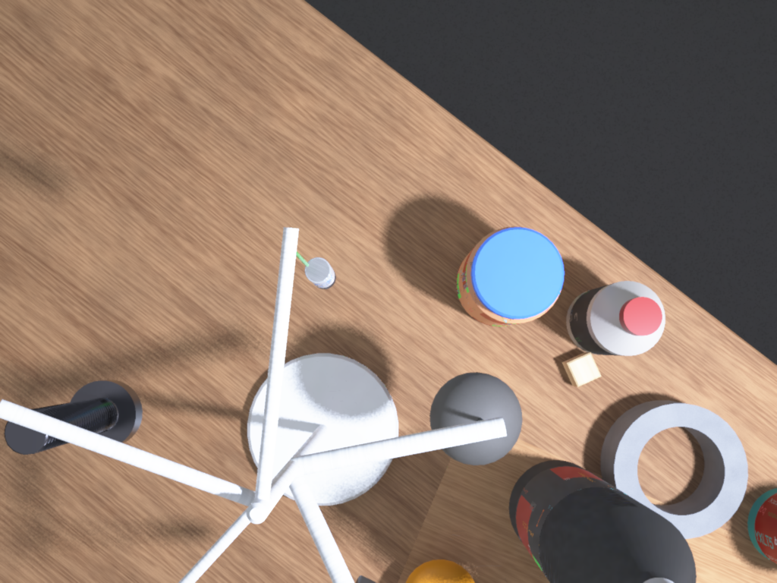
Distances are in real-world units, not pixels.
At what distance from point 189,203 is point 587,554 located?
479 millimetres

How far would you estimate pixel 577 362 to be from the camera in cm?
77.2

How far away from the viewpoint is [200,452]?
0.79 metres

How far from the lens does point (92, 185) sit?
0.81 meters

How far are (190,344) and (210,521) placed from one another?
16.3 cm

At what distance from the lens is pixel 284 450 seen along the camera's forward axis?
77.5 centimetres

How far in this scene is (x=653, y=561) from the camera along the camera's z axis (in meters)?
0.51

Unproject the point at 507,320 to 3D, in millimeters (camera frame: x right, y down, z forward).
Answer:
(96, 24, 691)

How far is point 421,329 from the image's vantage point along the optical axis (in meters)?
0.80

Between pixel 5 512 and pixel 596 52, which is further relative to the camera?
pixel 596 52

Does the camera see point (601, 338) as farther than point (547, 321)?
No

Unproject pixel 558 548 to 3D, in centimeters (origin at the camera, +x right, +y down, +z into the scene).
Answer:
(11.3, 17.0, 56.9)

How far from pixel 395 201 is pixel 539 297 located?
0.634 ft

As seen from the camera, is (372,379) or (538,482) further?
(372,379)

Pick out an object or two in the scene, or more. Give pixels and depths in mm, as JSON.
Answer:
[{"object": "bolt", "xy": [94, 414], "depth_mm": 437}]

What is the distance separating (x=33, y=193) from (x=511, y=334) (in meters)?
0.47

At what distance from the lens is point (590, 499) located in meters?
0.59

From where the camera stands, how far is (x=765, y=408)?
0.79 meters
